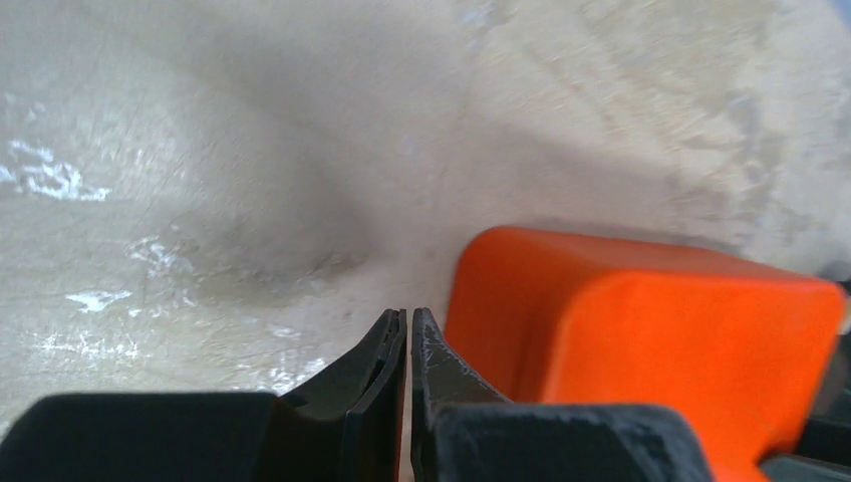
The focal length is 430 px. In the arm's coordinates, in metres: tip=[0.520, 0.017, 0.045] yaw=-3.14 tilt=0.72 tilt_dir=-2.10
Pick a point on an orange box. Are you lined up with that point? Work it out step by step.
Orange box: pixel (595, 320)
Spot straight below the gripper: (383, 292)
Error right in the image ~ 0.048 m
Error up in the image ~ 0.006 m, after correcting for the viewing angle (in raw pixels, the point is below the landing spot)
Image right, in the arm's axes = (cos(yaw), sin(yaw)) = (cos(-3.14), sin(-3.14)) = (-1.000, -0.002)
Image up, in the arm's axes = (-sin(yaw), cos(yaw)) = (0.002, -1.000)
Move = error right * image right + error up * image up = 0.048 * (-1.000, -0.002) + 0.006 * (0.002, -1.000) = (-0.048, -0.006) m
Goal = tip + move = (0.520, 0.017) + (-0.048, -0.006) = (0.472, 0.011) m
Distance to move = sqrt((-0.048)**2 + (-0.006)**2) = 0.048 m
Lined up (within 0.02 m)? 0.048 >= 0.02, so no
